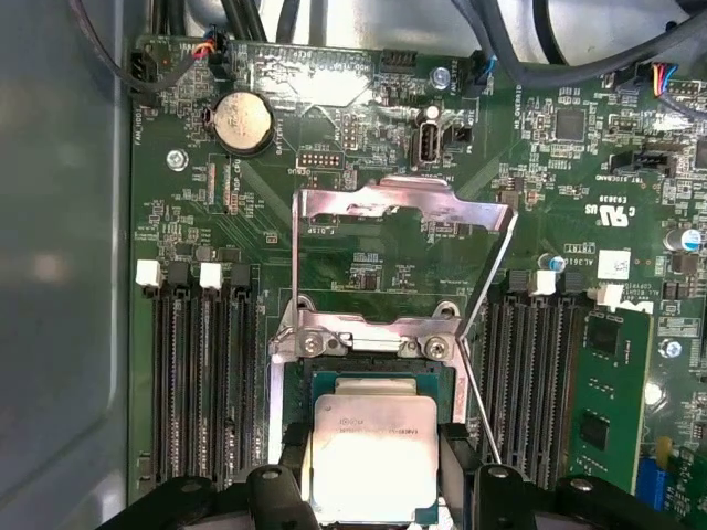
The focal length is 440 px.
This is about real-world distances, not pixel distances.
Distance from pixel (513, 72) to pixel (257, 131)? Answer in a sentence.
The distance is about 8.8 cm.

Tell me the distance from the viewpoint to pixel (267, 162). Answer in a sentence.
The camera is 16.0 cm from pixel (267, 162).

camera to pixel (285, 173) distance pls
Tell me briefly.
16.1 cm or so.

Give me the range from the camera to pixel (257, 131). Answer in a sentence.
Its depth is about 15.3 cm.

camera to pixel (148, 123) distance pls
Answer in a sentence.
Pixel (148, 123) sits about 15.6 cm away.

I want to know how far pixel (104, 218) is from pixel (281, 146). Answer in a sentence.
That's roughly 6.5 cm.

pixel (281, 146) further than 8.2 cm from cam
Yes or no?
yes

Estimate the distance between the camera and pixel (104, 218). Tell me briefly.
Depth: 14.6 cm.

